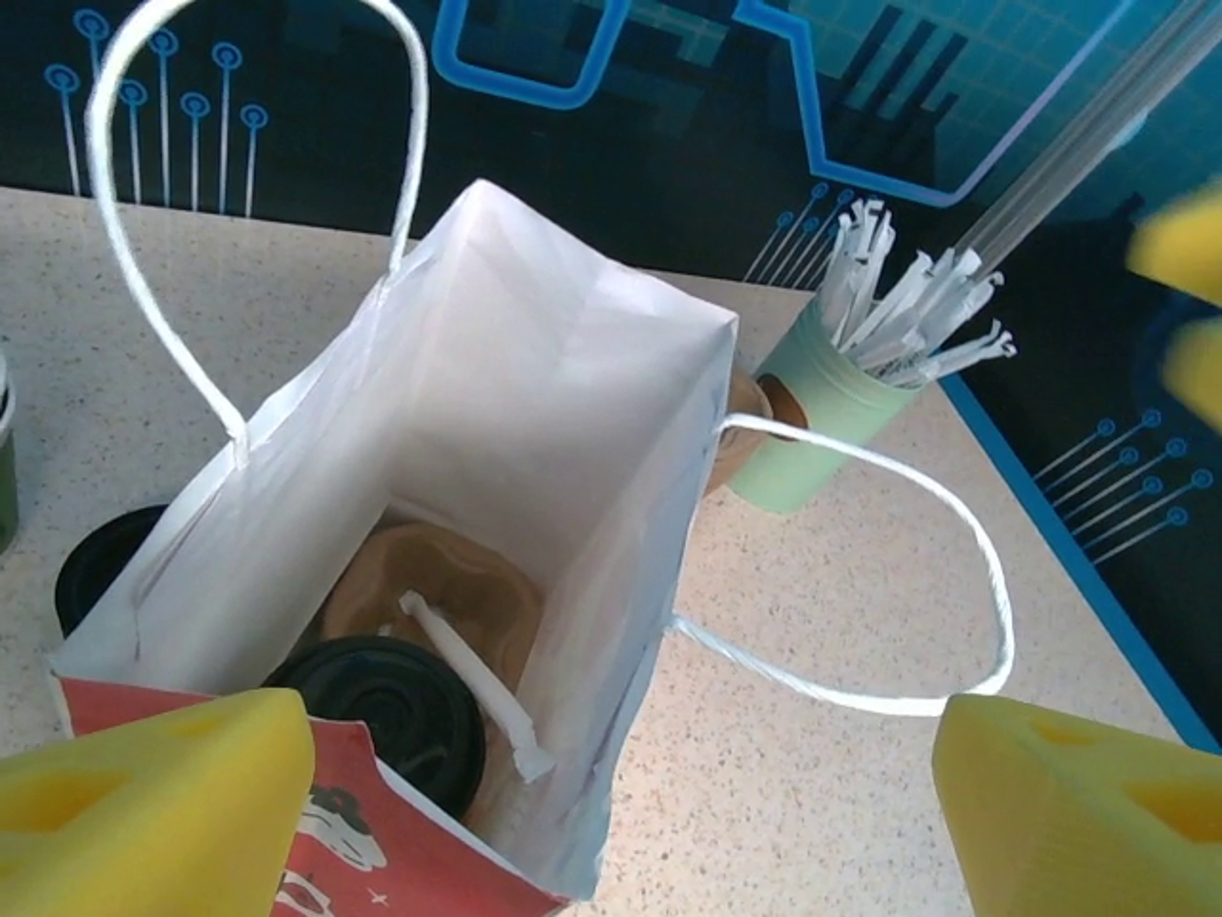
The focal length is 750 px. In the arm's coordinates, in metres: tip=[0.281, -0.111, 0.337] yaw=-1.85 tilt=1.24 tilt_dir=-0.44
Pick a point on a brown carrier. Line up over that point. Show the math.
Brown carrier: at (436, 583)
Going straight down, the gripper lands at: (459, 866)
Offset right in the image ≈ 0.017 m (measured parallel to the ground, though from here the point appears left of the landing spot)
Offset up in the image ≈ 0.192 m
Image right, in the arm's axes = (cos(yaw), sin(yaw)) = (cos(-1.85), sin(-1.85)) = (-0.276, -0.961)
Image up, in the arm's axes = (-sin(yaw), cos(yaw)) = (0.961, -0.276)
Move = offset right × image right + offset up × image up = 0.017 × (-0.276, -0.961) + 0.192 × (0.961, -0.276) = (0.180, -0.069) m
New position = tip + move = (0.281, -0.111) + (0.180, -0.069) = (0.461, -0.180) m
Distance to move = √(0.180² + (-0.069)²) = 0.193 m
Lined up already (within 0.02 m)? 0.193 ≥ 0.02, so no
